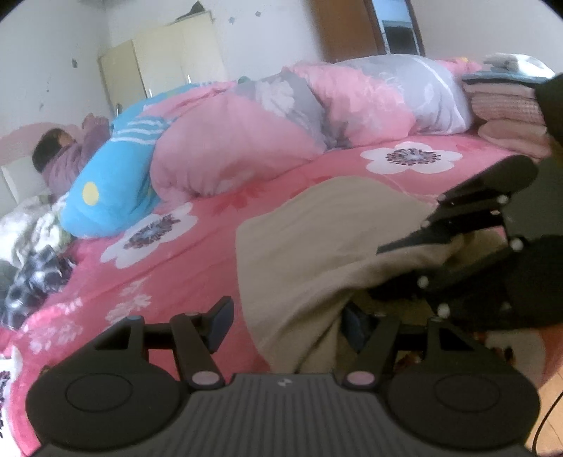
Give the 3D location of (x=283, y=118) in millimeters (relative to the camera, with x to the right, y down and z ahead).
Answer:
(-1, -283, 563)

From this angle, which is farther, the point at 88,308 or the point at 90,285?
the point at 90,285

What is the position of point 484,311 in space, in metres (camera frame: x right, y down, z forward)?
(0.093, 0.033, 0.092)

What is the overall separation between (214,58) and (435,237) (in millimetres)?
2361

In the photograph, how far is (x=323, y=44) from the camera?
201.3 cm

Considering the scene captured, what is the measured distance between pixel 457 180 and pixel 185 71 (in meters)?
2.220

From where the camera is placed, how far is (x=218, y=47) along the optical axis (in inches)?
68.96

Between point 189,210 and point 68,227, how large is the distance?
385mm

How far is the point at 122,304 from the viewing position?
293mm

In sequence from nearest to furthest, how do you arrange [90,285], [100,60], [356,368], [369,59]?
[356,368], [90,285], [369,59], [100,60]

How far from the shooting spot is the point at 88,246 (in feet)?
1.796

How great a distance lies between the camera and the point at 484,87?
0.449m

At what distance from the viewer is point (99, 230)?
53.2cm

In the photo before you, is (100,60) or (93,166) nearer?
(93,166)

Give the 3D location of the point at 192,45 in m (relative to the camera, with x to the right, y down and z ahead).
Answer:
(-0.773, -1.662, 1.665)

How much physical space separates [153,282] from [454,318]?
342 mm

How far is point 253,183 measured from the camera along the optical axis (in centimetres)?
58.0

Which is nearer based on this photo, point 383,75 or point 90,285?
point 90,285

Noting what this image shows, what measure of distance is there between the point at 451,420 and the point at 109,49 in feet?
9.009

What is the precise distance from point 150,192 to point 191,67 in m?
1.854

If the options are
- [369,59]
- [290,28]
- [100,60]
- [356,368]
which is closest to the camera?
[356,368]

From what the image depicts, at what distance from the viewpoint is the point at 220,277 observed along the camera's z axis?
30.0 centimetres

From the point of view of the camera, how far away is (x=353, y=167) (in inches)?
21.77
